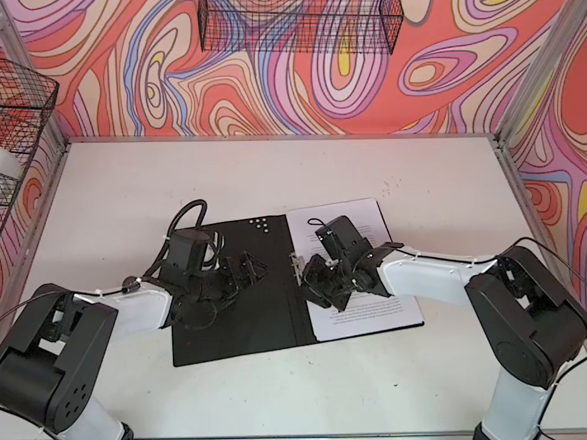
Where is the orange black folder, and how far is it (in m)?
(274, 314), 0.916 m
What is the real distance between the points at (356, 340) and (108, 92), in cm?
82.0
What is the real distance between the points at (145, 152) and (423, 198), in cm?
72.1
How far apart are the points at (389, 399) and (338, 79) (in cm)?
72.3
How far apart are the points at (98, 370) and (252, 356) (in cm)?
43.0
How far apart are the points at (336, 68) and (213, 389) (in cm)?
76.4
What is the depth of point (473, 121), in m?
1.269
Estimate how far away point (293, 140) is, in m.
1.267
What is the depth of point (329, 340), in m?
0.899
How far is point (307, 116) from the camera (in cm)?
123.8
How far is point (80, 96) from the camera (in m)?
1.170
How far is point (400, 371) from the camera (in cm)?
85.6
